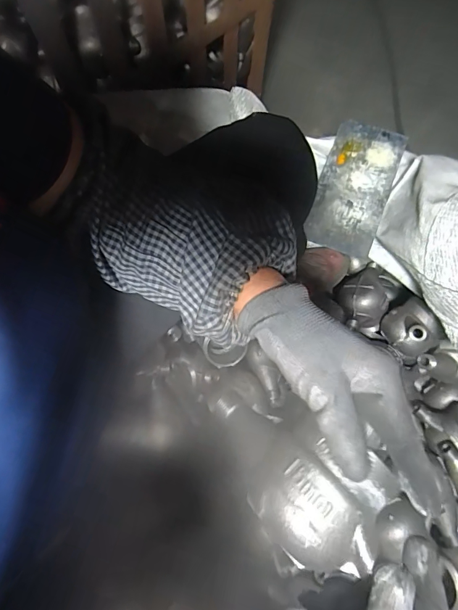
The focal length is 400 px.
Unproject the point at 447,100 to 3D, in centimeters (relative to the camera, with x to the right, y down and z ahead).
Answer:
(66.4, -62.6, 117.3)

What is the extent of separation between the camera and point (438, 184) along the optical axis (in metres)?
0.574

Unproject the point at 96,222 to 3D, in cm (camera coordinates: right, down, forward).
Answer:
(-9.9, -6.3, 28.5)

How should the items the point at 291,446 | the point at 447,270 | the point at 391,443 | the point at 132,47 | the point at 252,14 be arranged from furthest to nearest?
the point at 252,14 → the point at 132,47 → the point at 447,270 → the point at 291,446 → the point at 391,443

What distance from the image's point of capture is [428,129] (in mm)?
1254

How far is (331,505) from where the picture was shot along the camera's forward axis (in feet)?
0.833

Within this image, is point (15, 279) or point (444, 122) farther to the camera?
point (444, 122)

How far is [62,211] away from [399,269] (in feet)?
1.940

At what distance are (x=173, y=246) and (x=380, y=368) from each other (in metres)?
0.160

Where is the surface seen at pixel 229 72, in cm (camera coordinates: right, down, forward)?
(0.0, -57.1, 90.9)

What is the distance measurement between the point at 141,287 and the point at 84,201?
0.268 ft

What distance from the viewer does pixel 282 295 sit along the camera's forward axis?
266mm

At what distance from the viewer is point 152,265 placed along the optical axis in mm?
295

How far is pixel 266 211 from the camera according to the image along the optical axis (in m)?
0.284

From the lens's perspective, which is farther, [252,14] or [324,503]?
[252,14]

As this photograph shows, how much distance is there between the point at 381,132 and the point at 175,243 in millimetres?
547

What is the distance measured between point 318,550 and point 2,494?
0.185m

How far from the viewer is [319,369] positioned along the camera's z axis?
9.49 inches

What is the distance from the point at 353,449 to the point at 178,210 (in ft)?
0.636

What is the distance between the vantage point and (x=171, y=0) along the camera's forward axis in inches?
28.41

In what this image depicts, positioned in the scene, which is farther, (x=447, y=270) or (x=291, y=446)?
(x=447, y=270)

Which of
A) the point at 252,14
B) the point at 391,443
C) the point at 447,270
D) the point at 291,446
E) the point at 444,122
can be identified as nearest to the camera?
the point at 391,443

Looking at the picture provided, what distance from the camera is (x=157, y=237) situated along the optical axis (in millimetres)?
285
